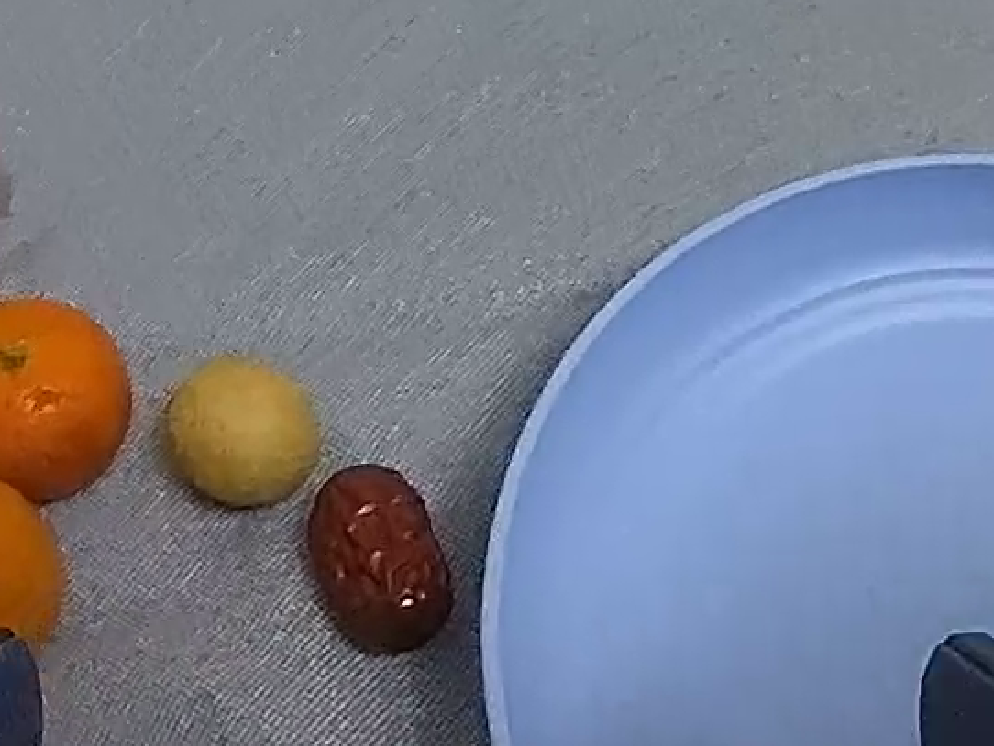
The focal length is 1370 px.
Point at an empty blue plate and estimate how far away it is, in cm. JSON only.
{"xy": [991, 409], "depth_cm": 25.5}
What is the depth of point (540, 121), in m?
0.308
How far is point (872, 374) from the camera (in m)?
0.255
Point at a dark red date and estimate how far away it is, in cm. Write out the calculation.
Pixel: (378, 530)
Opposite edges: (346, 466), (408, 652)
Apparent size = sqrt((408 - 346)**2 + (652 - 466)**2) = 196 px
True size ~ 3.4 cm
Distance = focal length * true size / apparent size = 1370 * 3.4 / 196 = 23.8 cm
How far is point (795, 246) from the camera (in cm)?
25.4
